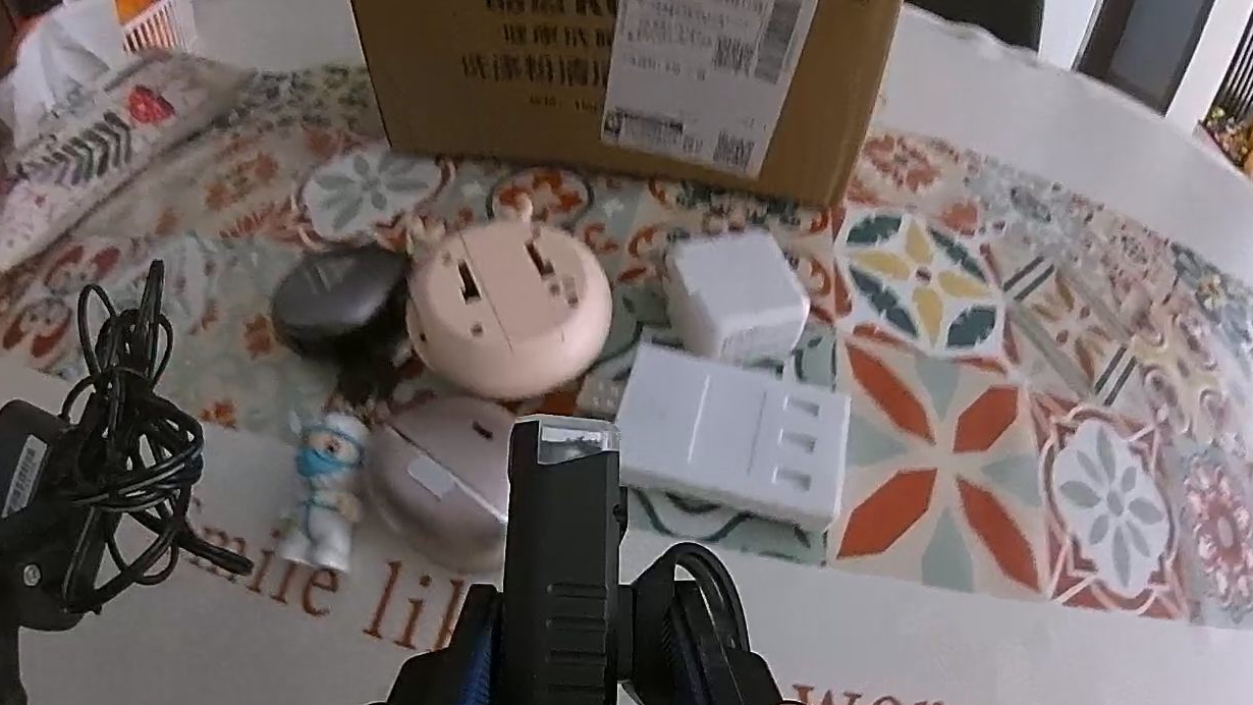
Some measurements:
In the picture, would the small plastic figurine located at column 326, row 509 be moved right or left to get to the white cube charger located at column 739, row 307?
[A] right [B] left
Answer: A
Which horizontal direction in the frame leads the white cube charger to the pale pink round gadget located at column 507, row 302?
[A] right [B] left
Answer: B
From what you can see on screen, is the white cube charger up or down from the small plastic figurine?
[A] down [B] up
Answer: B
Is the pale pink round gadget less than 50 millimetres in width?
[A] No [B] Yes
Answer: A
vertically in the picture, does the small plastic figurine go down or up to reach the pale pink round gadget?
[A] down [B] up
Answer: B
